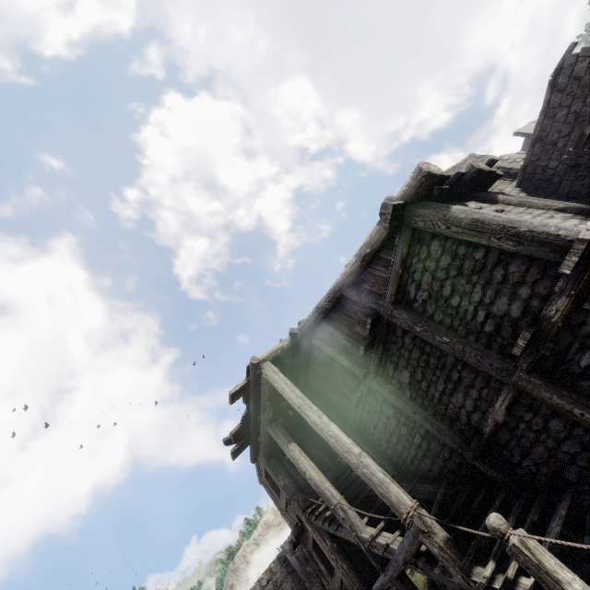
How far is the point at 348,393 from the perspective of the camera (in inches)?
375

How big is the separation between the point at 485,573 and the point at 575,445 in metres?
2.57

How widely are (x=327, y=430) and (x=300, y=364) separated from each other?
4227 millimetres

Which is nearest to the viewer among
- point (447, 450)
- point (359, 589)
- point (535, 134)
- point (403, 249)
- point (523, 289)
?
point (523, 289)

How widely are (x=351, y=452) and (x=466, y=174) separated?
7177 mm

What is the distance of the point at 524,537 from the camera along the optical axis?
4094mm

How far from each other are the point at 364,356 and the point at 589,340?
191 inches

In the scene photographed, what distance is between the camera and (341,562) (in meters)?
8.47

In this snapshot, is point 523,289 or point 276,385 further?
point 276,385

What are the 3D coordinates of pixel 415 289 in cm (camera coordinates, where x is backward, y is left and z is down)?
(-662, -270, -11)

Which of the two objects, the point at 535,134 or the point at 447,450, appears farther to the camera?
the point at 535,134

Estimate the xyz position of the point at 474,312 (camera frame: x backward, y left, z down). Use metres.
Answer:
(-5.71, -3.47, 0.33)

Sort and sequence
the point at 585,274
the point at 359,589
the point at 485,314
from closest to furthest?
1. the point at 585,274
2. the point at 485,314
3. the point at 359,589

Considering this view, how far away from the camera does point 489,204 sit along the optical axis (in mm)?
6914

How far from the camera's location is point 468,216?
523cm

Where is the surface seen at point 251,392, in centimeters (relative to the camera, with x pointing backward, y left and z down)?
(-946, 140, 312)

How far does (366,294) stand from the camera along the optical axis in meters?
7.70

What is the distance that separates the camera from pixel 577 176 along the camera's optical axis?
1422cm

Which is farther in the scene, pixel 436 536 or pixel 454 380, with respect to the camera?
pixel 454 380

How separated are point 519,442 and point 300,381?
6976mm

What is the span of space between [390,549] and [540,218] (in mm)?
7401

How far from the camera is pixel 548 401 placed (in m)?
4.99

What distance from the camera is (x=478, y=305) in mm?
5609
